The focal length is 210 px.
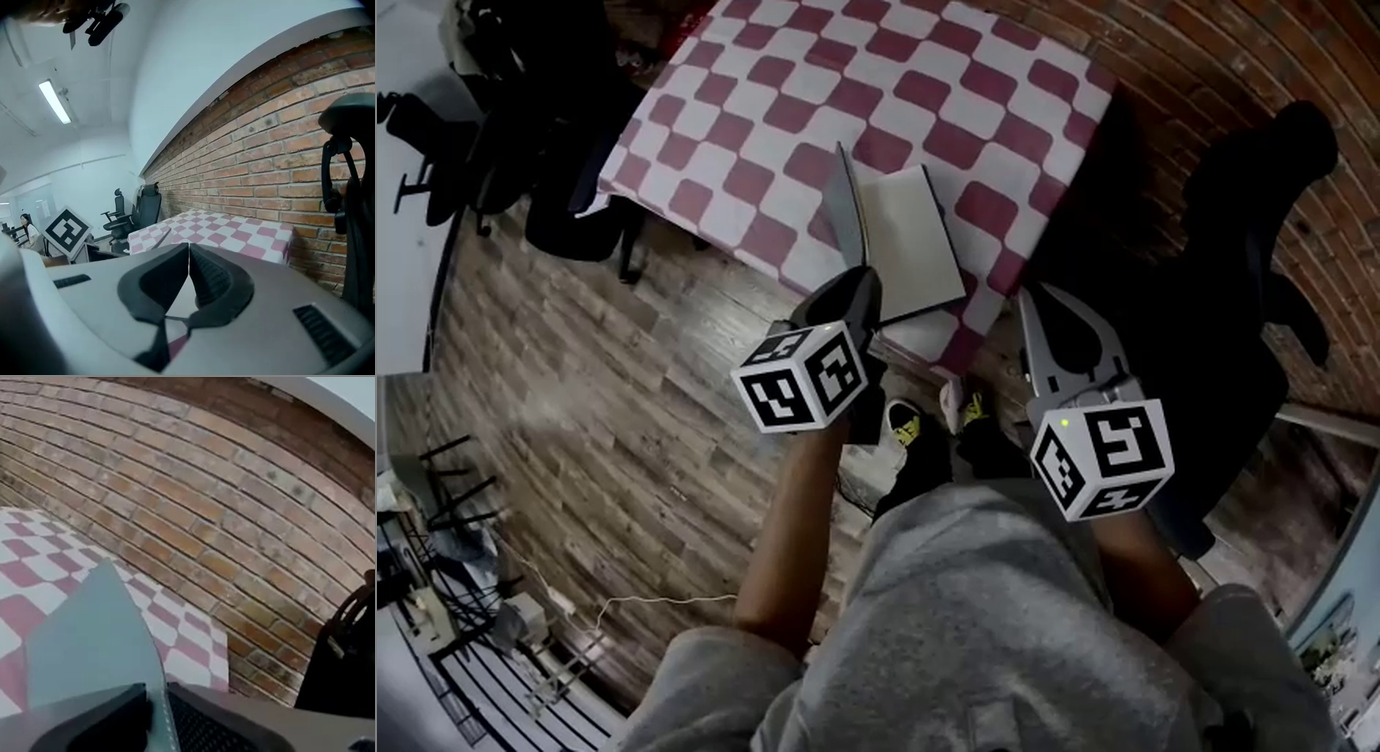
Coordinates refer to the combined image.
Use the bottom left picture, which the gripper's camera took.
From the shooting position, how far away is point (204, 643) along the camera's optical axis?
476mm

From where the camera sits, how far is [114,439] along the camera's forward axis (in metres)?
0.615

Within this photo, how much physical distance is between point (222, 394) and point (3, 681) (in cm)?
81.2

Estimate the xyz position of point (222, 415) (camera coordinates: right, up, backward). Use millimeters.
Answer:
(114, 440, -563)

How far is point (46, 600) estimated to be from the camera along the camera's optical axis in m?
0.301

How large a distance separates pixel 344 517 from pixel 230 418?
0.431m

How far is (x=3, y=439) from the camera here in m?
0.674

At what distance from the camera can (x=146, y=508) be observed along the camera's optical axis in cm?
63.1

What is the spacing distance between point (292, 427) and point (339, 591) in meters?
0.490

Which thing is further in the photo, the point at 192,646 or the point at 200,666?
the point at 192,646

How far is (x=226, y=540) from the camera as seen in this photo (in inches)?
24.06

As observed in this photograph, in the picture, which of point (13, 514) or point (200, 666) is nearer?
point (200, 666)

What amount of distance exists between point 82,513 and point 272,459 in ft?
2.031

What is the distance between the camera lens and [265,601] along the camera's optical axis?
2.022 ft

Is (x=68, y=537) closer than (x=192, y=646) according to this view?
No

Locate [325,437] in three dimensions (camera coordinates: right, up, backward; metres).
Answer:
(0.409, 0.368, -0.528)

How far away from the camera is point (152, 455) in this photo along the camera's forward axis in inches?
23.88
